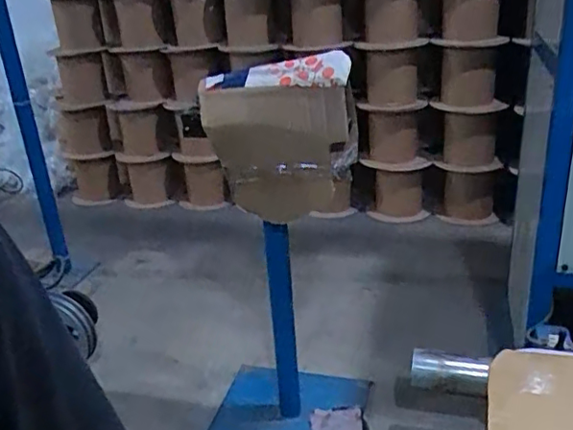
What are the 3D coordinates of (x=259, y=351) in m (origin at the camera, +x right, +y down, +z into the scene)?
(-0.103, 0.523, 2.205)

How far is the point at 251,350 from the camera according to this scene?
87.31 inches

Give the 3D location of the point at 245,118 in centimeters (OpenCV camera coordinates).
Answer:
(-9.2, -21.6, 128.9)

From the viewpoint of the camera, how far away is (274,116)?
1.29 m

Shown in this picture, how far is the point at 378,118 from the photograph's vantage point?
9.441ft

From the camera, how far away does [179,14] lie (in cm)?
265.7

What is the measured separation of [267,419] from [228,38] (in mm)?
1669

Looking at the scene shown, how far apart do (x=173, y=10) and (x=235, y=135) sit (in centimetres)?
161.7

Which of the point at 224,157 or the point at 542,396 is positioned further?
the point at 224,157

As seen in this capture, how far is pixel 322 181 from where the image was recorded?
134.3 centimetres

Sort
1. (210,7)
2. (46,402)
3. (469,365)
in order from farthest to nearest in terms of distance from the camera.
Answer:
(210,7), (469,365), (46,402)

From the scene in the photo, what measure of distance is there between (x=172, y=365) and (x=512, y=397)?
5.611 ft

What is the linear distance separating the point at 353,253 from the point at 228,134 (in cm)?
150.5

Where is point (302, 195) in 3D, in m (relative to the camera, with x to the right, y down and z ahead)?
(0.038, -0.046, 1.360)

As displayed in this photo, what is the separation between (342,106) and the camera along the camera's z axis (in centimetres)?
125.5

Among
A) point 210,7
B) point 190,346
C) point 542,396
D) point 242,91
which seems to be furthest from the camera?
point 210,7

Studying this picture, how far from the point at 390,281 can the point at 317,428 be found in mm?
924

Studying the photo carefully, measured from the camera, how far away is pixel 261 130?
4.274 feet

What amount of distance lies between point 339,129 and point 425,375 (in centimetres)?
73.1

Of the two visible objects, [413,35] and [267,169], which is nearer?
[267,169]

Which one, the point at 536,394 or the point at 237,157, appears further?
the point at 237,157

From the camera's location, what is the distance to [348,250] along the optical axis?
2.73 m

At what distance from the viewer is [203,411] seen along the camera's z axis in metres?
1.81
